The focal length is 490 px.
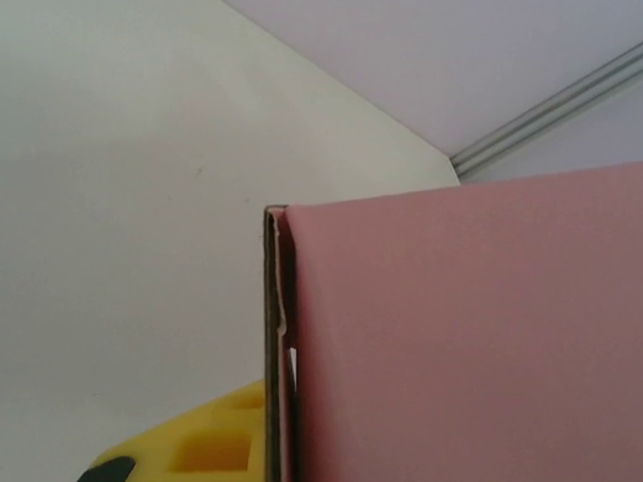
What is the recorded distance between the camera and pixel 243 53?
42.4cm

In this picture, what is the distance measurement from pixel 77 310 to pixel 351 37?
43.5 centimetres

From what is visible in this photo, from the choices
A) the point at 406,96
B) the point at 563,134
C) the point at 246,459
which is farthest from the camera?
the point at 563,134

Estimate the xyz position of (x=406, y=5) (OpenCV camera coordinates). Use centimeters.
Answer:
(9.1, -25.1, 50.7)

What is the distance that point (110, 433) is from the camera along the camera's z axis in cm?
19.0

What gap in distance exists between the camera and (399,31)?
0.536m

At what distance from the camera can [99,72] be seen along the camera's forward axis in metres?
0.275

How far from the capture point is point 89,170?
238 mm

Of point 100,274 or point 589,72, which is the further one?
point 589,72

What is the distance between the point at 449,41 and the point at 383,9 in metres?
0.108

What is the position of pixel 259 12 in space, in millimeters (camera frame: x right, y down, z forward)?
(-62, -228, 470)

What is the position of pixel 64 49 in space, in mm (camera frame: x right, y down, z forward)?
(-146, -108, 262)

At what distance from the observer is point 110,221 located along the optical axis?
235 mm

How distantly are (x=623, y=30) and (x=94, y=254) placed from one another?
2.300 ft

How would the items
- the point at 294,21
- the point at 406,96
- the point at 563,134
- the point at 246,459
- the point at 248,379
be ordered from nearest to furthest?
the point at 246,459
the point at 248,379
the point at 294,21
the point at 406,96
the point at 563,134

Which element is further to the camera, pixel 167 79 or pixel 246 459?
pixel 167 79

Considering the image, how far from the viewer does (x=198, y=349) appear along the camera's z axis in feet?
0.790

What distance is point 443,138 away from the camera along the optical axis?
0.745 meters

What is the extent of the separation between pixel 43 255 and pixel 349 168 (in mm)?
326

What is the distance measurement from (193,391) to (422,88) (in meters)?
0.522

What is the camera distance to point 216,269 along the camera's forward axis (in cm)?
27.6

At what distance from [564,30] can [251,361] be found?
0.582m

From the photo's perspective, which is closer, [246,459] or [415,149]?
[246,459]
